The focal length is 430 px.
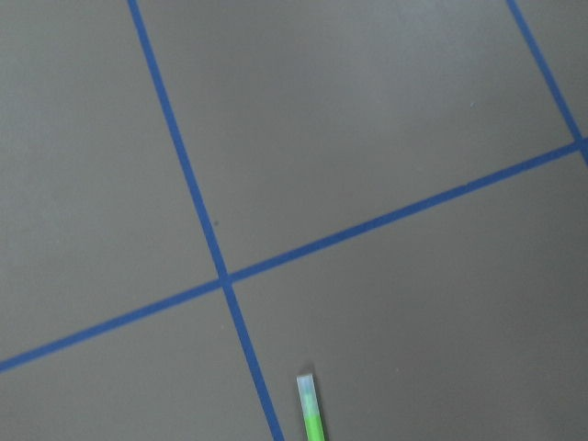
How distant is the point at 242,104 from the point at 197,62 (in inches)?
2.83

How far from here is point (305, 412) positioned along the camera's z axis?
0.41 meters

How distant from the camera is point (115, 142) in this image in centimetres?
46.8

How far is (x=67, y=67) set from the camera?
0.48 metres

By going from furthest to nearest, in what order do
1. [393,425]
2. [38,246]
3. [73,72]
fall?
[73,72] > [38,246] > [393,425]

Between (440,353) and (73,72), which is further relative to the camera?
(73,72)

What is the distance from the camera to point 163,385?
427mm

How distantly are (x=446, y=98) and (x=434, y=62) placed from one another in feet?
0.14

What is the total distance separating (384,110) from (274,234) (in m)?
0.18

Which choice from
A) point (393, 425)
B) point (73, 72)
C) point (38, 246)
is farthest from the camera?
point (73, 72)

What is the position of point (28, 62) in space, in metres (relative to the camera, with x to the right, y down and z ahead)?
(-0.304, -0.182, 0.485)

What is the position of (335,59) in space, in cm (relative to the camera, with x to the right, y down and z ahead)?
(4.7, -18.2, 47.7)

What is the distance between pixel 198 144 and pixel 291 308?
0.664 feet

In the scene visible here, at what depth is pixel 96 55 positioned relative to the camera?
48.4cm

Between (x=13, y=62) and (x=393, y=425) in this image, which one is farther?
(x=13, y=62)

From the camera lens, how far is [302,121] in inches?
18.38

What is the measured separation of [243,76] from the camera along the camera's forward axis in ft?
1.56

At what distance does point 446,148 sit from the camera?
0.46m

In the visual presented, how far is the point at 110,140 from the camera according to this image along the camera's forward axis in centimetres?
46.8

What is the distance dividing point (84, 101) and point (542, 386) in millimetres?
566

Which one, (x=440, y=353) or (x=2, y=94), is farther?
(x=2, y=94)

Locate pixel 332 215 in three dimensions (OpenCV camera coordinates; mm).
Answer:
(40, -7, 450)

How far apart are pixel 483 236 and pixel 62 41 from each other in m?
0.52
